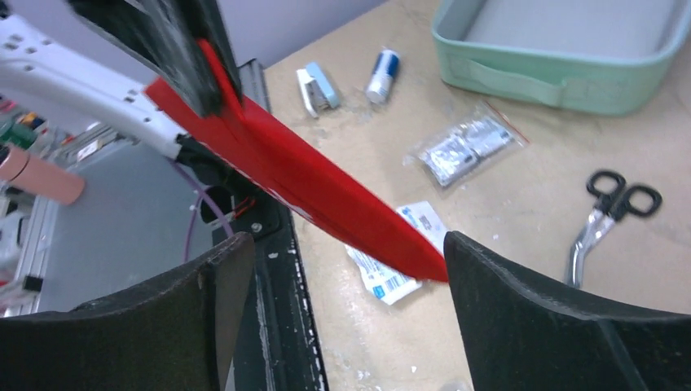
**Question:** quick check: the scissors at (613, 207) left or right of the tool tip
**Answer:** right

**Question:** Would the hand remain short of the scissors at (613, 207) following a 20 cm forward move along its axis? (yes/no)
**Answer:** no

